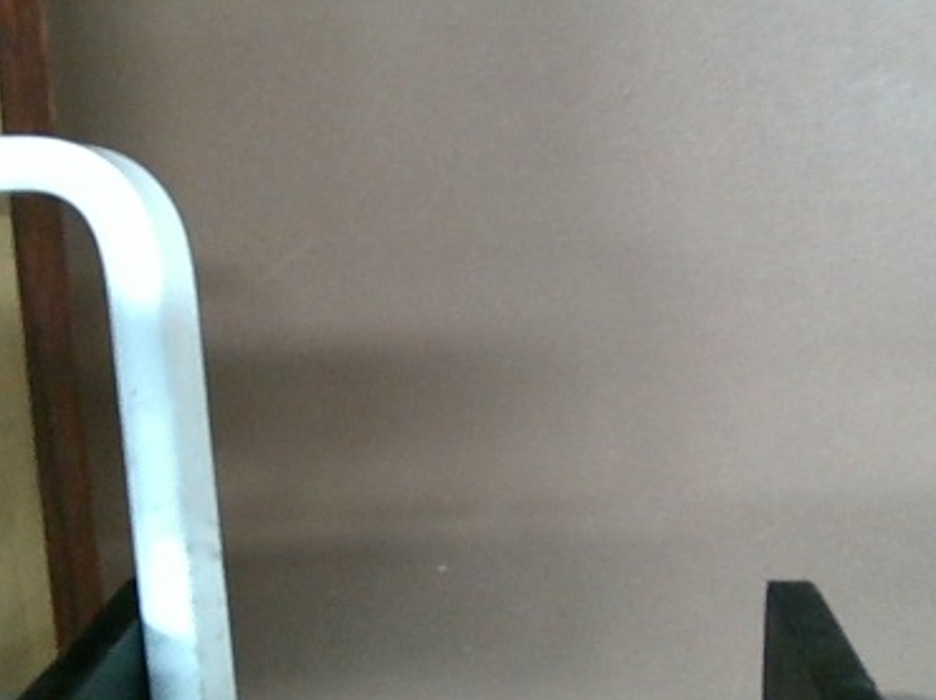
**Question:** Hey, is the white handle within 0.2 m of your fingertips right now? (yes/no)
**Answer:** yes

